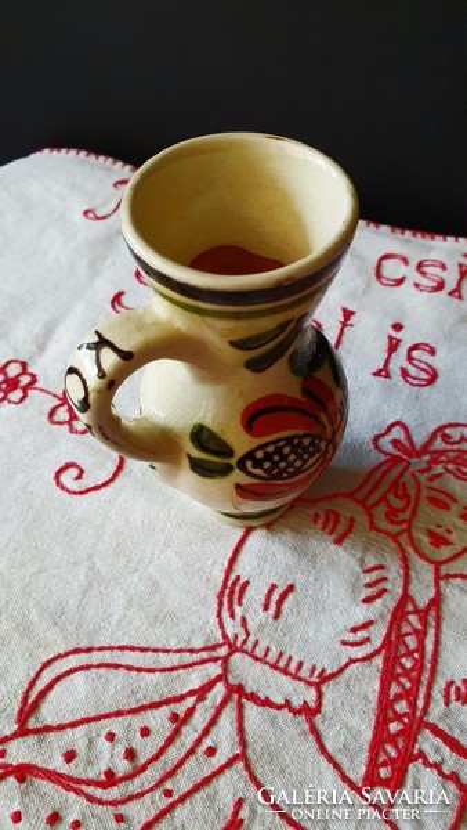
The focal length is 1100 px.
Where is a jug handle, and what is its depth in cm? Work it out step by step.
Location: (115, 368)
Opposite edges: (116, 451), (134, 309)
Span in pixels = sqrt((134 - 116)^2 + (451 - 309)^2) = 143 px
True span ≈ 4.0 cm
Distance from the camera = focal length * true span / span in pixels = 1100 * 4.0 / 143 = 30.8 cm
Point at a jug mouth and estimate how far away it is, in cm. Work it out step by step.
Location: (239, 216)
Opposite edges: (120, 216), (355, 216)
Span in pixels = 355 - 120 = 235 px
True span ≈ 7.4 cm
Distance from the camera = focal length * true span / span in pixels = 1100 * 7.4 / 235 = 34.6 cm
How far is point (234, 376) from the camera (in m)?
0.33
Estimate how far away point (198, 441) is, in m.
0.34
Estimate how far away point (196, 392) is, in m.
0.33
